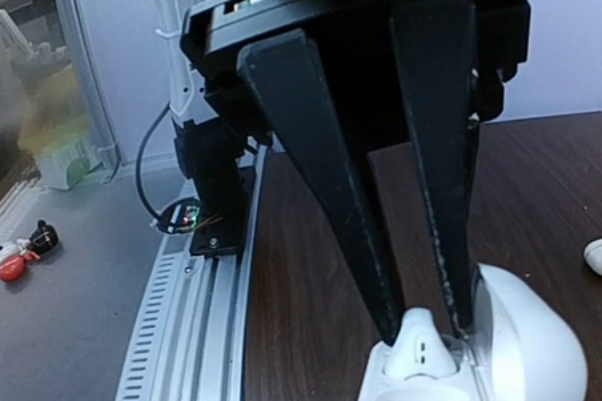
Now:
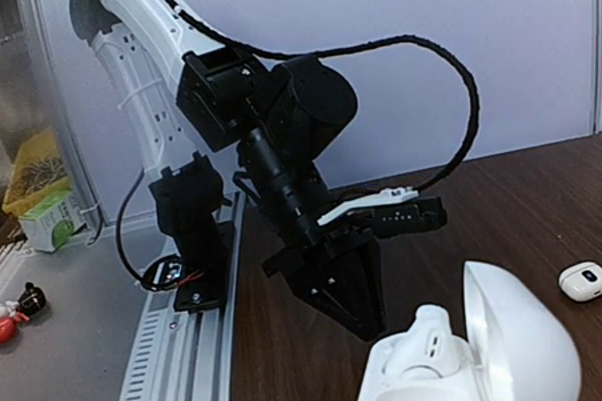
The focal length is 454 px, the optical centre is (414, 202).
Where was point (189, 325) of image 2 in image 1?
[205, 271]
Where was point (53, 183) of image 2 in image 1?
[72, 120]
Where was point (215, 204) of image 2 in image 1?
[238, 151]
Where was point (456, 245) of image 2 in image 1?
[481, 207]
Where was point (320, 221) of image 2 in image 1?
hidden
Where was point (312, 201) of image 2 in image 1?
moved
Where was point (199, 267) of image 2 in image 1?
[217, 211]
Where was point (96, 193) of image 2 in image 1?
[115, 132]
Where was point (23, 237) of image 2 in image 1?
[37, 174]
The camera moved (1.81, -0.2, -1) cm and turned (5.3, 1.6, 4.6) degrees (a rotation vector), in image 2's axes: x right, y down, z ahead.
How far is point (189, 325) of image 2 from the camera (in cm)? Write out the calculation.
Same point in image 1: (205, 271)
Lens distortion: too large to triangulate
Depth by eye ≈ 46.8 cm
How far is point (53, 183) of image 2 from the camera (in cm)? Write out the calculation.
Same point in image 1: (72, 120)
Lens distortion: too large to triangulate
Depth by eye ≈ 72.9 cm
